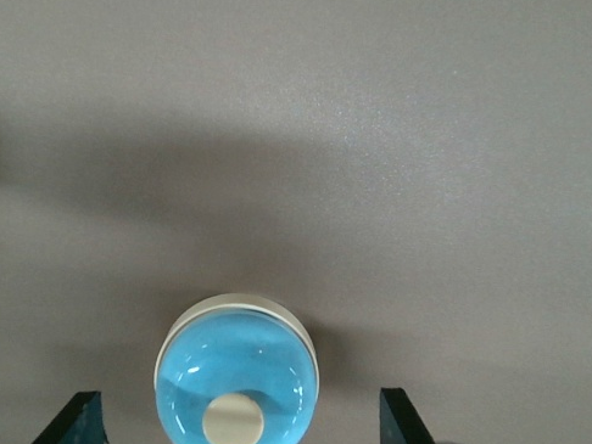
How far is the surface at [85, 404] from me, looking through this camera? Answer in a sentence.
In this image, the depth of the surface at [85, 404] is roughly 13.3cm.
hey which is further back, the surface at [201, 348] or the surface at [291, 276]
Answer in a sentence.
In this photo, of the surface at [201, 348] and the surface at [291, 276], the more distant one is the surface at [291, 276].
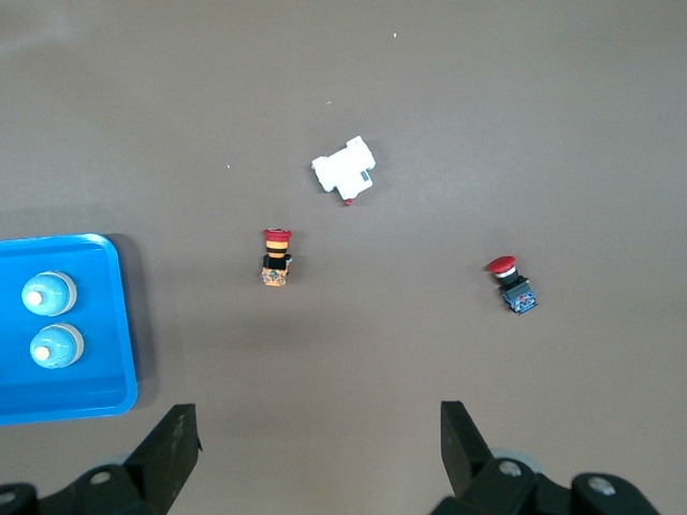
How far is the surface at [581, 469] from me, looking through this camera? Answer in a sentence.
In this image, the depth of the surface at [581, 469] is roughly 63.1cm.
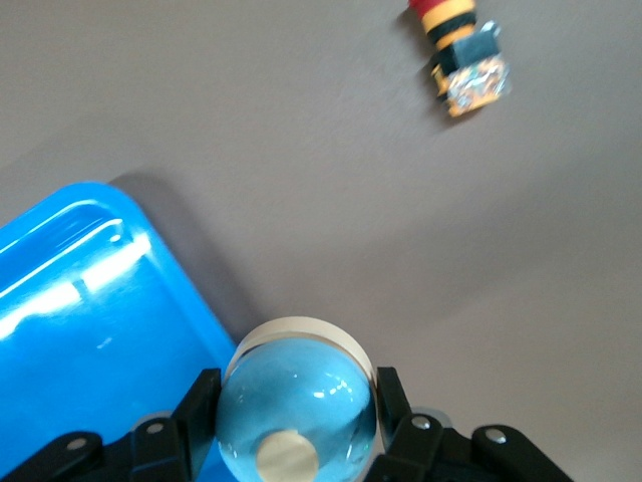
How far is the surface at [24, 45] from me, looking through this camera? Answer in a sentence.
In this image, the depth of the surface at [24, 45] is roughly 24.9cm.
